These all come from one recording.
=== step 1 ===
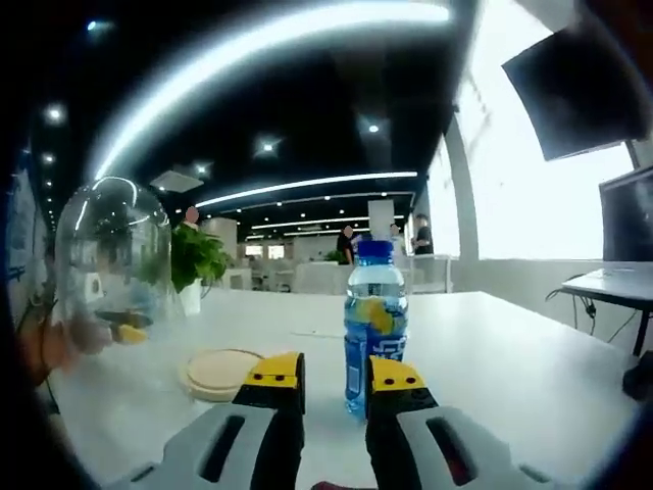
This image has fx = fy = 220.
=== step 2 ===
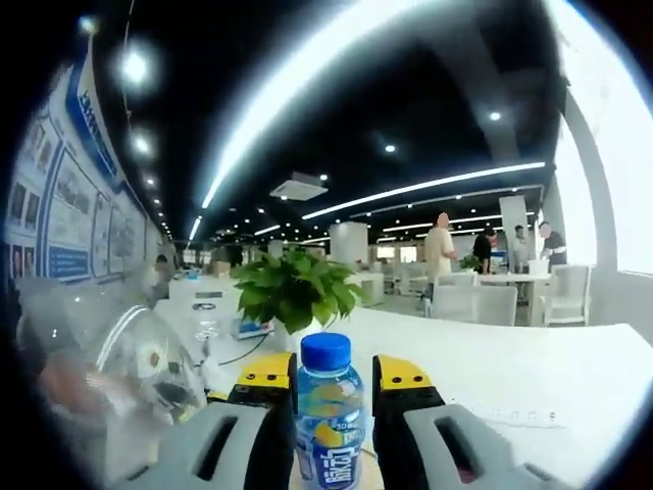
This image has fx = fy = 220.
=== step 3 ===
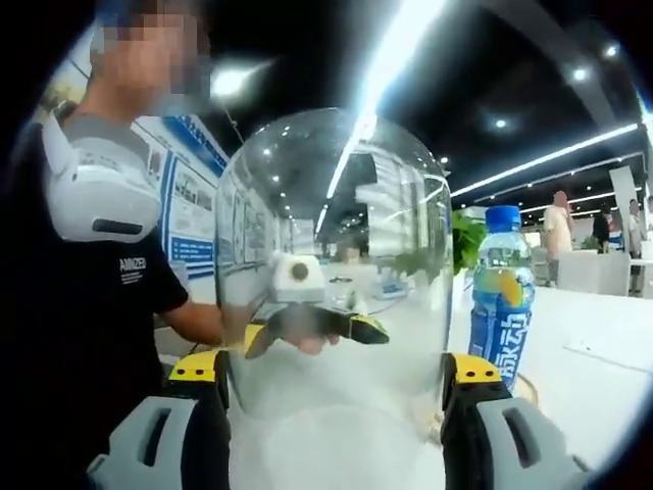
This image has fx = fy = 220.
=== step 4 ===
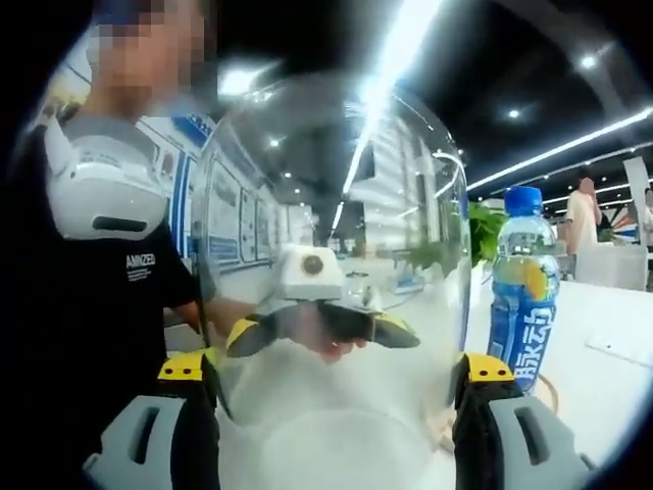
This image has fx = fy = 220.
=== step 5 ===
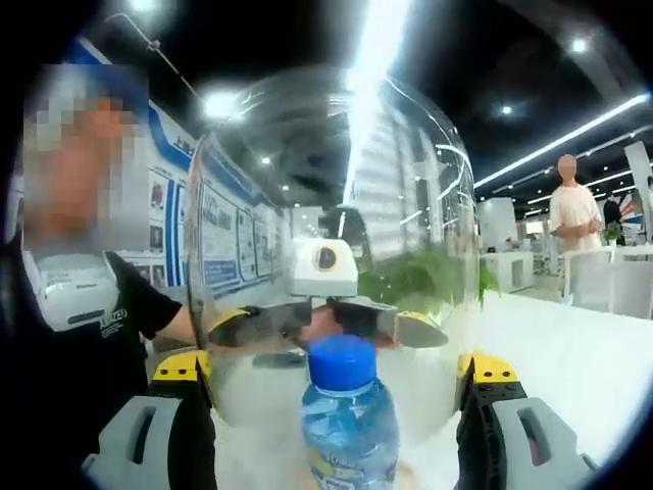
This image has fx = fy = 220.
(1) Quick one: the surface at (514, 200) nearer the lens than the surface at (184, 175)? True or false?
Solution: False.
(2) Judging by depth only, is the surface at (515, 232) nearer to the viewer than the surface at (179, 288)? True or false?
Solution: False.
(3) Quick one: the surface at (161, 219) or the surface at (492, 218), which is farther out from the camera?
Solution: The surface at (492, 218) is more distant.
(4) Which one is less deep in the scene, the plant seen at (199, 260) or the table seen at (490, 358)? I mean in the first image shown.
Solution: the table
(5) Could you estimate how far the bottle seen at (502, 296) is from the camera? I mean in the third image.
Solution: Estimated at 0.15 m.
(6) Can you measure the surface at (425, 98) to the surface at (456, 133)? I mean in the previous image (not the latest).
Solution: Best guess: 0.93 m.
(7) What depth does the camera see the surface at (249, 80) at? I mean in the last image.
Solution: 1.61 m or so.
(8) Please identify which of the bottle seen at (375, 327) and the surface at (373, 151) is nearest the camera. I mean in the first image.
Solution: The bottle seen at (375, 327), it seems.
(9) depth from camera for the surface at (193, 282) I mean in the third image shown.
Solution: It's roughly 1.94 m from the lens.
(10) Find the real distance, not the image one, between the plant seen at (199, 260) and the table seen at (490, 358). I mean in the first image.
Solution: 0.77 m or so.
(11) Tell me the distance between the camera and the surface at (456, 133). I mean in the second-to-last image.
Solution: It's roughly 2.60 m from the lens.
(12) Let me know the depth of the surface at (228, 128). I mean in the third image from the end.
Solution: Somewhere near 2.52 m.
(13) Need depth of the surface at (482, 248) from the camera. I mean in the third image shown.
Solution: It's roughly 0.18 m from the lens.
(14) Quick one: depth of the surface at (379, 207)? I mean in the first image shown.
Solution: Estimated at 5.10 m.
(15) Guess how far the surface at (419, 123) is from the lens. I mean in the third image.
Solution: I'd estimate 2.50 m.
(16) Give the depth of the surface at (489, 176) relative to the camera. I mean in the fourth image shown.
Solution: Depth: 3.48 m.
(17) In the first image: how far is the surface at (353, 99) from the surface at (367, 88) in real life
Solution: Best guess: 0.25 m.
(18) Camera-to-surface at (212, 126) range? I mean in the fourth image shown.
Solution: I'd say 1.96 m.
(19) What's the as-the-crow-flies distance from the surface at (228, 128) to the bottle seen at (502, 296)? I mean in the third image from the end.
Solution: About 3.49 m apart.
